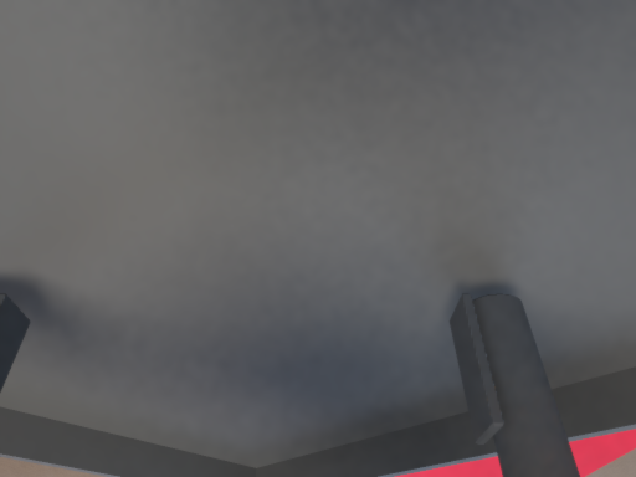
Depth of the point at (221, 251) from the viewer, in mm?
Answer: About 106 mm
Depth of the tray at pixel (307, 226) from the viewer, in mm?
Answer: About 98 mm
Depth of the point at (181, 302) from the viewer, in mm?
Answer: About 123 mm
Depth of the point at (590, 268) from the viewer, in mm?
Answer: About 108 mm
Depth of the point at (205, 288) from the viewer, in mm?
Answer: About 118 mm
